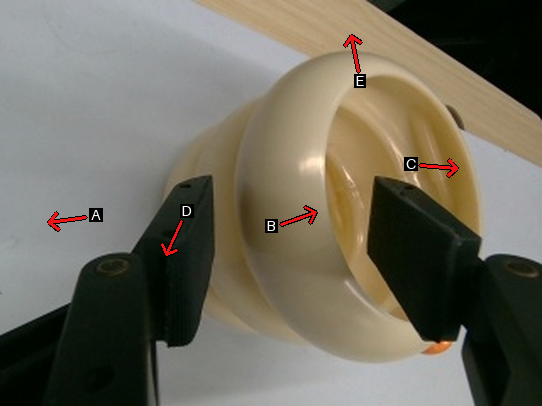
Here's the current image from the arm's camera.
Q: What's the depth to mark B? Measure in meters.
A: 0.084 m
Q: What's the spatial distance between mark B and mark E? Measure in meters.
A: 0.252 m
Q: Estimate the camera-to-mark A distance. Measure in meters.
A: 0.141 m
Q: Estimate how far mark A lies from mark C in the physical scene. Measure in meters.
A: 0.159 m
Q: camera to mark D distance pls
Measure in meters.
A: 0.072 m
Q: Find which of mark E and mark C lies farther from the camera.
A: mark E
